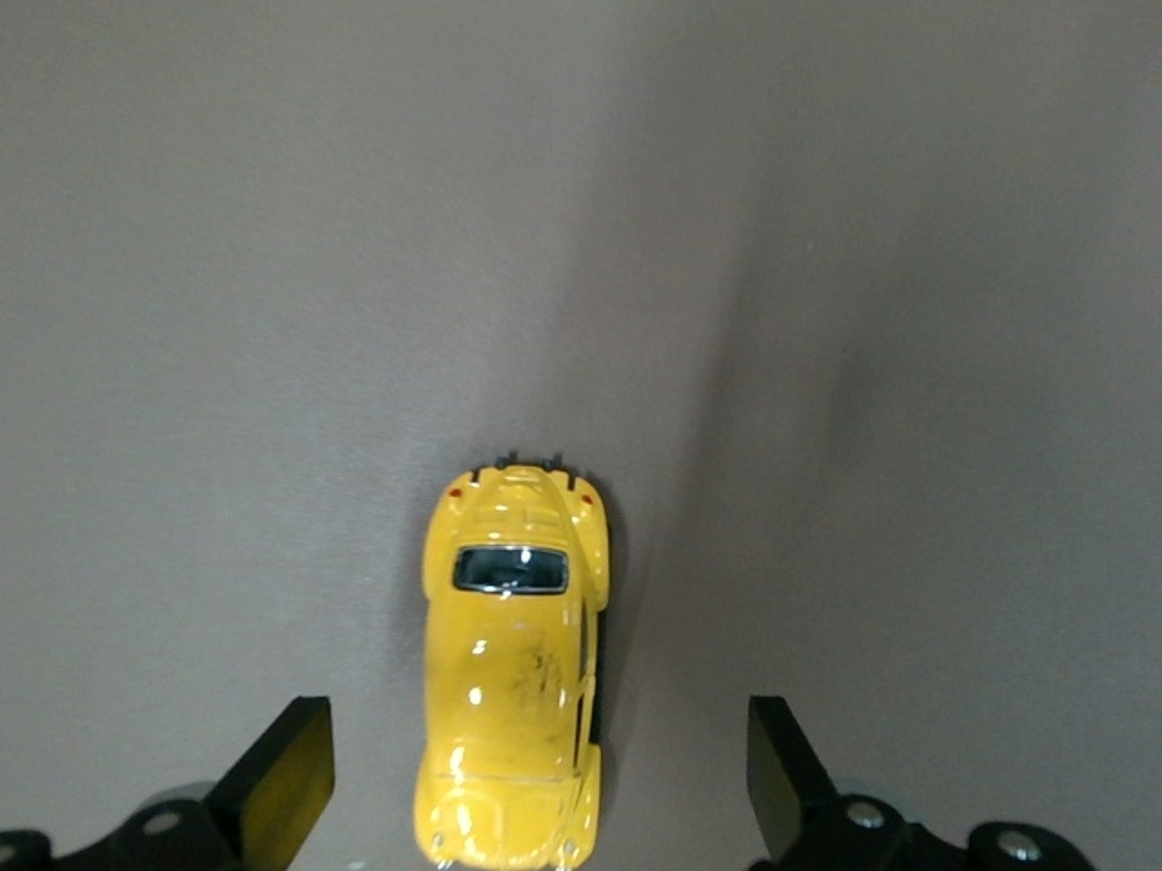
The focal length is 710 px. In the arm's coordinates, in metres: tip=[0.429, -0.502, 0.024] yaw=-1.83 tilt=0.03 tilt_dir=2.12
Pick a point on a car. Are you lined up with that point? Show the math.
Car: pixel (512, 674)
Going straight down, the gripper lands at: (542, 709)
Gap right in the picture: about -0.006 m
Gap up in the picture: about 0.009 m
Picture right, in the arm's axes = (cos(yaw), sin(yaw)) = (cos(-1.83), sin(-1.83)) = (-0.256, -0.967)
Picture up, in the arm's axes = (-sin(yaw), cos(yaw)) = (0.967, -0.256)
Move = gap right * picture right + gap up * picture up = -0.006 * (-0.256, -0.967) + 0.009 * (0.967, -0.256) = (0.010, 0.003) m
New position = tip + move = (0.429, -0.502) + (0.010, 0.003) = (0.439, -0.499) m
Length of the move = sqrt(0.010^2 + 0.003^2) = 0.010 m
Lined up (within 0.02 m)? 0.010 < 0.02, so yes
